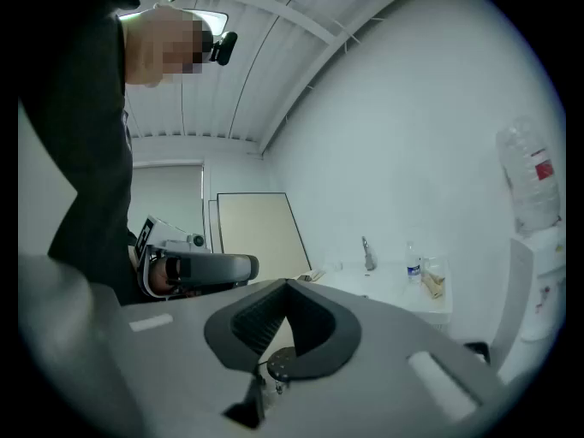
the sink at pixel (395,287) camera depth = 0.55 meters
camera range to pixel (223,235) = 1.24 meters
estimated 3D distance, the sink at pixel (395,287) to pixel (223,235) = 1.46 meters
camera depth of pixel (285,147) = 1.75 meters
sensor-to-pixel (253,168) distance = 2.09 meters
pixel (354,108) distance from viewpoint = 0.83 meters
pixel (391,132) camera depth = 0.66 meters
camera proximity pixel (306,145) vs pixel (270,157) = Pixel (306,145)
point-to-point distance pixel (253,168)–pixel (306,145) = 1.07 meters
